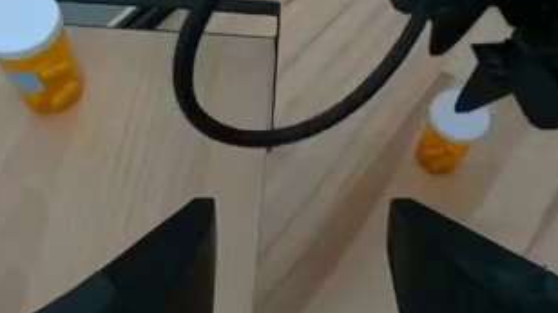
Prompt: What's the depth to the shelf at (107,160), in cm? Use a full sentence.
Response: The shelf at (107,160) sits 33.7cm from the camera.

Prompt: How far is point (238,306) from where the picture was taken, in cm? Use a full sentence.
Response: Relative to the camera, point (238,306) sits at a depth of 30.1cm.

Prompt: Please compare point (49,82) and point (548,56) and say which is nearer to the camera. Use a full sentence.
Response: Comparing point (49,82) and point (548,56), the smaller distance from the camera belongs to point (548,56).

Prompt: Depth check: is point (285,170) in front of point (158,221) from the camera's point of view? Reply YES or NO.
Response: NO.

Prompt: Tell me how far into the scene point (153,58) sits, measured from the camera. (in cm) Use a full sentence.
Response: In camera coordinates, point (153,58) has a depth of 37.1cm.

Prompt: What is the depth value of point (372,142), in cm? Use a full sentence.
Response: From the viewpoint of this photo, point (372,142) is 51.8cm away.

Prompt: What's the length of the vector from point (49,82) to the shelf at (107,160), in cm? Use a full sentence.
Response: The distance of point (49,82) from the shelf at (107,160) is about 5.5cm.

